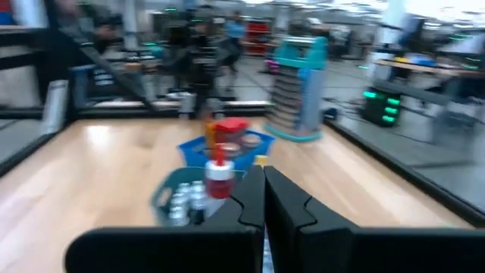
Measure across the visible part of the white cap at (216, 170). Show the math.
Real size ≈ 3.3 cm
Opposite edges: (205, 170), (233, 170)
Size in pixels = 233 − 205 = 28 px
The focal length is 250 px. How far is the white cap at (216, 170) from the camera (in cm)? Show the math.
Depth = focal length × real size ÷ size in pixels = 250 × 3.3 ÷ 28 = 29.5 cm
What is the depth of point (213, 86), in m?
0.732
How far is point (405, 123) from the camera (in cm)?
357.9
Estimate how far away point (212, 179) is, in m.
0.283
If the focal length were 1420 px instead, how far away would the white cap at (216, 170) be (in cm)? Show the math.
Depth = focal length × real size ÷ size in pixels = 1420 × 3.3 ÷ 28 = 167.4 cm
